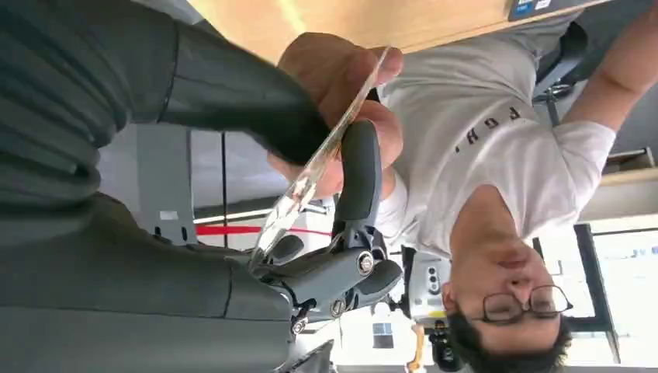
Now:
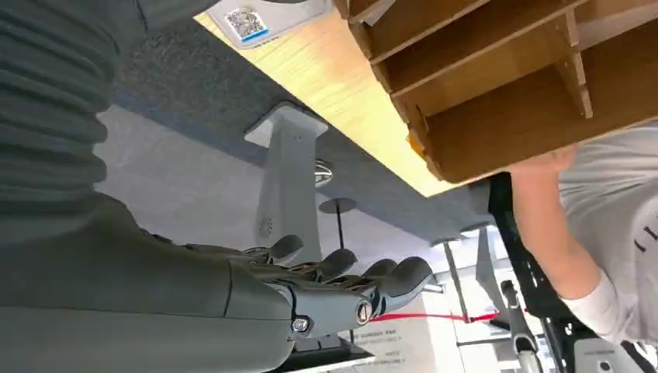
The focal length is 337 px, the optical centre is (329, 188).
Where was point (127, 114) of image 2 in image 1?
out of view
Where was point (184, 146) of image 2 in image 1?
out of view
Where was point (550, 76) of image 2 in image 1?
out of view
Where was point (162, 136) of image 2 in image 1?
out of view
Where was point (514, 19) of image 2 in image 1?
out of view
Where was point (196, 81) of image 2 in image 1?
out of view
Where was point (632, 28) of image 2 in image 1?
out of view
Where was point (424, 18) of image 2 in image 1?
out of view
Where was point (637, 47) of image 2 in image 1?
out of view
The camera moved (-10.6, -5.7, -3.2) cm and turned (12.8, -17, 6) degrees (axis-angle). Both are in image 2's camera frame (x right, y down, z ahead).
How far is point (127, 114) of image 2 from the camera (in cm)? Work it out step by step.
Same point in image 1: out of view, so can't triangulate
Depth ≈ 147.5 cm
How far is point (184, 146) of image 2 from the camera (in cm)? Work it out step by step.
Same point in image 1: out of view, so can't triangulate
Depth ≈ 173.1 cm
